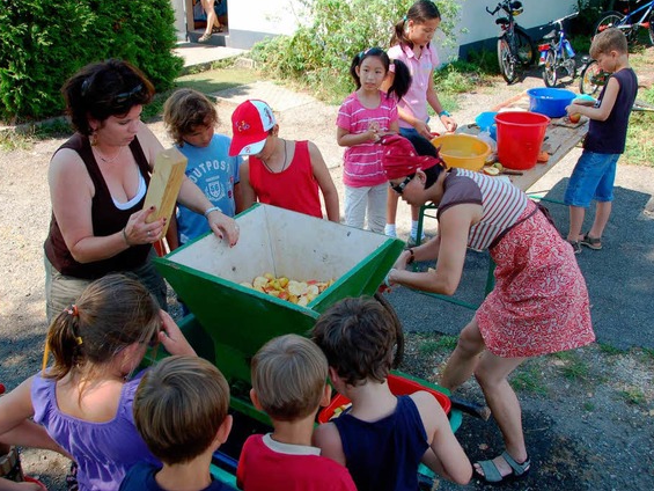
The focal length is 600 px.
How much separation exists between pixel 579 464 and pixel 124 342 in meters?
2.35

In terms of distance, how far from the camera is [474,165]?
391 centimetres

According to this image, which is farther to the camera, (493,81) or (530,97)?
(493,81)

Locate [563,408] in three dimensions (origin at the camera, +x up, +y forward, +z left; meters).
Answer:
(-0.91, 3.39, -1.32)

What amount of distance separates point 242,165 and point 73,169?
3.95 ft

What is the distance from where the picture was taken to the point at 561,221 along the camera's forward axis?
564 cm

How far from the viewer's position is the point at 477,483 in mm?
2903

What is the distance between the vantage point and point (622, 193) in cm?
617

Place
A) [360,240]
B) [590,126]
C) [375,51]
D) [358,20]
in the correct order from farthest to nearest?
[358,20] > [590,126] > [375,51] > [360,240]

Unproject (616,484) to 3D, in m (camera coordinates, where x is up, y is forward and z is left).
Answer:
(-1.15, 2.91, -1.39)

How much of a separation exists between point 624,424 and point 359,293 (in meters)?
1.78

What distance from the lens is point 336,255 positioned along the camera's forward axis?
2936 mm

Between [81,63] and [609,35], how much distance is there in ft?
20.3

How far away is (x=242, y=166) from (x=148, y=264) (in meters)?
0.88

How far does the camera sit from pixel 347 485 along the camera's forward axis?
5.42 ft

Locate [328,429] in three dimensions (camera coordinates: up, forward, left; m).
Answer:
(-0.56, 1.85, 0.00)

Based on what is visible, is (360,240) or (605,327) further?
(605,327)

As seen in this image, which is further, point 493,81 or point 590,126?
point 493,81

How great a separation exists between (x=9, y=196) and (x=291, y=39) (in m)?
5.22

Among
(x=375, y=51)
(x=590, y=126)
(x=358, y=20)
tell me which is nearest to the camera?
(x=375, y=51)

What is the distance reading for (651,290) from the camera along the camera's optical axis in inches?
179

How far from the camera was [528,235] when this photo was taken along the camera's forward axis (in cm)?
256

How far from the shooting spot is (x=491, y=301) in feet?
9.10
